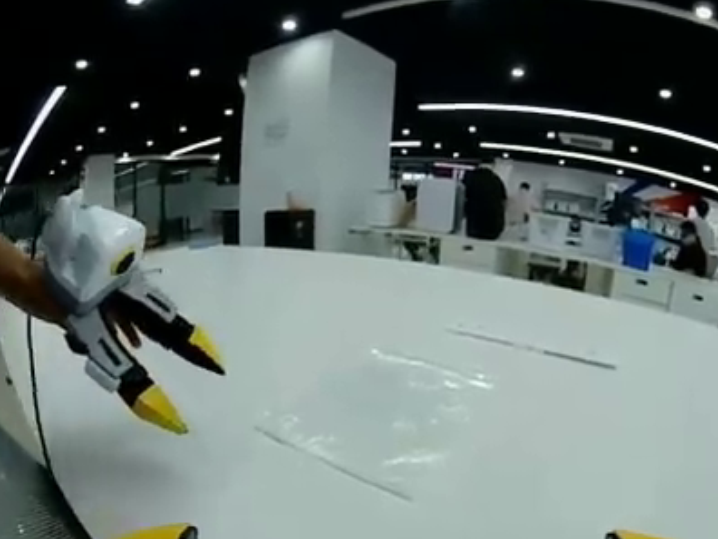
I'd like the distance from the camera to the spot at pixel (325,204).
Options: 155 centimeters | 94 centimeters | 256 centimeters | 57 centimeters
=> 256 centimeters
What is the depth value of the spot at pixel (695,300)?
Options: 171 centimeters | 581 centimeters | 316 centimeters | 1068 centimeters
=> 171 centimeters
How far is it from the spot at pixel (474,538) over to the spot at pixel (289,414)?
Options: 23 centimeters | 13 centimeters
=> 23 centimeters
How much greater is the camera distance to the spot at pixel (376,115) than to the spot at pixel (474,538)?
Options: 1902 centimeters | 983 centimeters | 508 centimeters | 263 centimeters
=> 263 centimeters
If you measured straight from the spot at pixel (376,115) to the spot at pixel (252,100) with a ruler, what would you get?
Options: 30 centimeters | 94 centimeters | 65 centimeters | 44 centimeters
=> 94 centimeters
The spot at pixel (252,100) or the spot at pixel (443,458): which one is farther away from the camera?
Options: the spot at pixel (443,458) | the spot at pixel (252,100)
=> the spot at pixel (252,100)
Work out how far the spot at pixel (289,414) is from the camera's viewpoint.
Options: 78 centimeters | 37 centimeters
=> 37 centimeters
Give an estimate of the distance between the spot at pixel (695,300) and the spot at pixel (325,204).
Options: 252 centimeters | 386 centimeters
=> 252 centimeters
